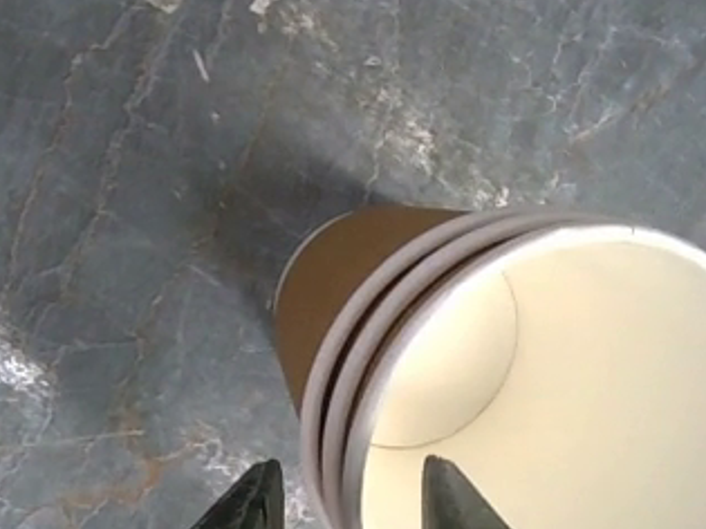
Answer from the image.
Depth-wise, the spot at (601,301) or the spot at (397,59): which comes first? Between the spot at (601,301) and the spot at (397,59), the one more in the foreground is the spot at (601,301).
Depth estimate for the spot at (285,122), please. From the lens, the spot at (285,122) is about 0.25 metres away.
Work out how far the spot at (191,512) is from the camera's viewpoint. The photo places the spot at (191,512) at a depth of 0.26 metres.
Please tell me the depth of the spot at (39,25) as seen from the camera. Along the camera's viewing axis, the spot at (39,25) is 0.22 metres out.
How far into the scene is the spot at (70,518), counting from the camera? The range from the camera to the spot at (70,518) is 0.25 metres.
How far is the spot at (458,388) from me, looking through this camera? The spot at (458,388) is at a depth of 0.23 metres.
distance from the spot at (70,518) to the spot at (285,122)? Between the spot at (70,518) and the spot at (285,122), the distance is 0.13 metres.
